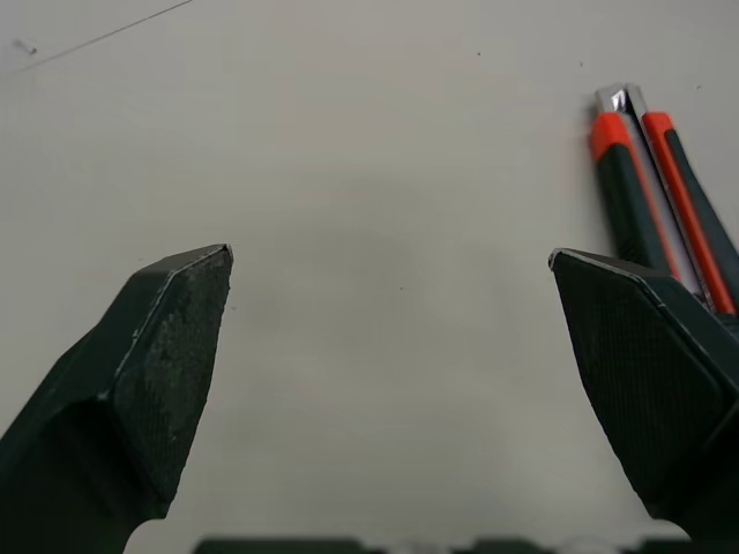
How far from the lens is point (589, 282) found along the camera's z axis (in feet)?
0.274

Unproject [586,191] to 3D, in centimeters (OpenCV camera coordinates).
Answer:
(8.8, -3.5, 18.1)

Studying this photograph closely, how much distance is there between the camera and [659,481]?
6.5cm

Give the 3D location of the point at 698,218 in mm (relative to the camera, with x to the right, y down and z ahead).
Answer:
(115, -20, 155)

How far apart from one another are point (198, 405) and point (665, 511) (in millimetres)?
76

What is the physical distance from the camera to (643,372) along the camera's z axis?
0.067 meters

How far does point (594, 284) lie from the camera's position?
8.2 centimetres

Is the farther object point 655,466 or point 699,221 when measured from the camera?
point 699,221

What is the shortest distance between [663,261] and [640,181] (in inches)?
1.48

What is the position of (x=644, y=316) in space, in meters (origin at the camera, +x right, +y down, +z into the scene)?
(0.041, 0.006, 0.067)

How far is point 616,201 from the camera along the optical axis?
0.557 ft

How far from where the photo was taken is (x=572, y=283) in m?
0.091

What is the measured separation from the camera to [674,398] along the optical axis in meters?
0.062

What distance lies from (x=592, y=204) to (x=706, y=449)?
137mm

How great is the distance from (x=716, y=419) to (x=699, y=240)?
0.121m

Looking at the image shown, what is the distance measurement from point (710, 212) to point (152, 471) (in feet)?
0.604

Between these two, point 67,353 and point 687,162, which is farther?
point 687,162

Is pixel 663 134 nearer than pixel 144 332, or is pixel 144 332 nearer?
pixel 144 332

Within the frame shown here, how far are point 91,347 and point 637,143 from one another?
0.205m

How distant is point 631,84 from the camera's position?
0.207 m

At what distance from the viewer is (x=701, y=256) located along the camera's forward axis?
0.149 m
